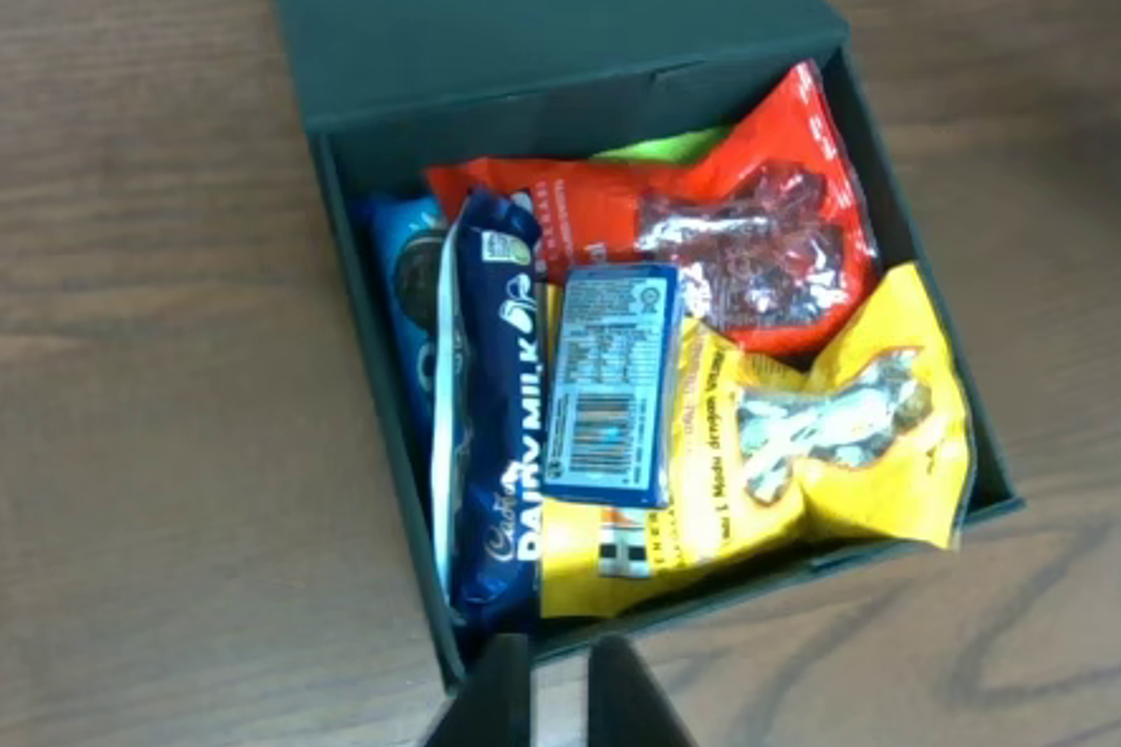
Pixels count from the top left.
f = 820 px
the blue MILK packet at column 488, row 362 depth	27.0 cm.
width (the small blue packet at column 607, row 460)	3.8 cm.
the blue MILK packet at column 488, row 362 vs the small blue packet at column 607, row 460 (larger)	The blue MILK packet.
